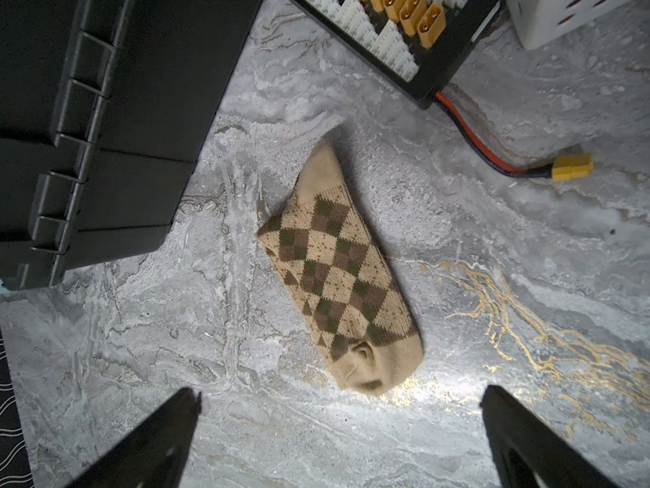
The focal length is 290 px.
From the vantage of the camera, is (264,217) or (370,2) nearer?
(370,2)

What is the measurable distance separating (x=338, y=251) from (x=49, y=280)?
0.729ft

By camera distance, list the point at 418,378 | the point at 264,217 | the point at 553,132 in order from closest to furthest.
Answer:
the point at 553,132, the point at 418,378, the point at 264,217

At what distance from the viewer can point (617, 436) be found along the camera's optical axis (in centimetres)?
15.8

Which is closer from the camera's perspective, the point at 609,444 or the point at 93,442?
the point at 609,444

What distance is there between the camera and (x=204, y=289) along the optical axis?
30.6cm

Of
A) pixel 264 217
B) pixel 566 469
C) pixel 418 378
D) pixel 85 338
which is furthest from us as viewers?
pixel 85 338

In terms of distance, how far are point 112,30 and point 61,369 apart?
0.494 meters

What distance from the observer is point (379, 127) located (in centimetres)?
20.9

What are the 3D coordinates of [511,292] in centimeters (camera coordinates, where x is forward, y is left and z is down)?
(17.7, -11.9, 2.9)

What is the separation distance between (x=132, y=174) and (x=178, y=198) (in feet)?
0.193

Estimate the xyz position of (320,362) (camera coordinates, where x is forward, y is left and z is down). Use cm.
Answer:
(24.8, 0.3, 9.3)

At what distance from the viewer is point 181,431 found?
0.296ft

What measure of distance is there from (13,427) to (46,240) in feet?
2.055

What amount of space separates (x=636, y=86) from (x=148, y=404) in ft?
1.676

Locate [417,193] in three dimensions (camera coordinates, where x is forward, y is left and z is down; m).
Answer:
(0.200, -0.065, -0.033)

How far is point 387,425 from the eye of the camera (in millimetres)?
224

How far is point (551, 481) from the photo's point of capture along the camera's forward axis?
0.064 m

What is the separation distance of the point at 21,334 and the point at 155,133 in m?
0.520

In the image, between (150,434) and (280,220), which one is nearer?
(150,434)

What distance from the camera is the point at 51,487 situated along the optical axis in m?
0.525

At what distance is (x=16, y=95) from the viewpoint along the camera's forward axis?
0.170m

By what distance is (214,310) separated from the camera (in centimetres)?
30.2
